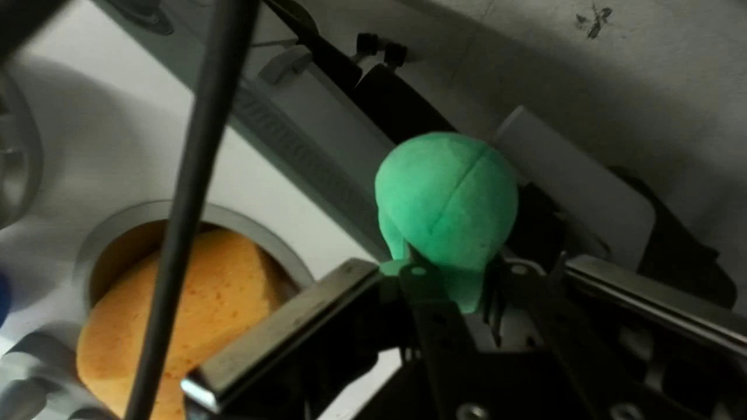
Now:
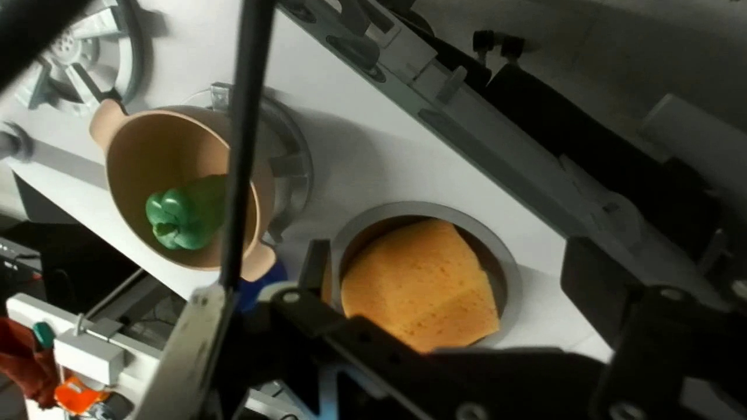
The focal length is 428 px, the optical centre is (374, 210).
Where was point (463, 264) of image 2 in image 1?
[246, 289]
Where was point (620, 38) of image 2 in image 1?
[494, 60]
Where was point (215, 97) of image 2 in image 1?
out of view
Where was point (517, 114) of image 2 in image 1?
[383, 119]
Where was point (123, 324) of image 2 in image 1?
out of view
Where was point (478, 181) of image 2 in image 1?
[269, 178]
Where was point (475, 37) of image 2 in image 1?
[359, 39]
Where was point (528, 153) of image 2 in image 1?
[378, 158]
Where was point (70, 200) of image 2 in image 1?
out of view
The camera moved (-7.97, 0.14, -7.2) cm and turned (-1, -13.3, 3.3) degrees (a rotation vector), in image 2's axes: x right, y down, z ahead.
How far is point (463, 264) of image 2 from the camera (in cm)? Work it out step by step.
Match in image 1: (246, 289)
Lens distortion: small
Corrected for the turn = (246, 289) rotated by (1, 13.3, -3.3) degrees = (353, 282)
Disparity in x = 353 - 463 = -110 px
Pixels from centre = 353 - 374 = -21 px
Depth = (focal length · move right - pixels from centre · move ahead) / disparity = (428 · (-7.97) - (-21) · (-7.2)) / (-110) = (-3411.16 - 151.2) / (-110) = -3562.36 / (-110) = 32.4 cm
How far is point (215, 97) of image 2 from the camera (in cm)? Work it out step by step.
Match in image 1: out of view, so can't triangulate
Estimated depth ≈ 32.1 cm
